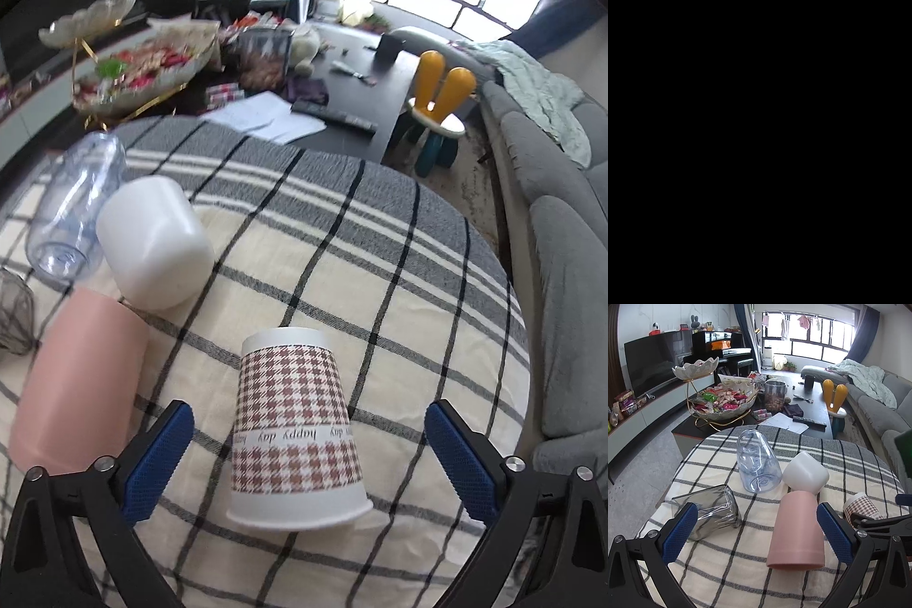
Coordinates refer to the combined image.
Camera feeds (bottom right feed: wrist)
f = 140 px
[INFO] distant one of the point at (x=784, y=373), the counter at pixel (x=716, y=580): The point at (x=784, y=373).
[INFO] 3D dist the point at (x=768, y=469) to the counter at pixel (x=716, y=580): 0.194 m.
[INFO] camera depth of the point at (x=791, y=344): 3.264 m.
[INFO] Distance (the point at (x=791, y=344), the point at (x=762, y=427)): 4.427 m.
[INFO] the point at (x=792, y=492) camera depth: 0.198 m.
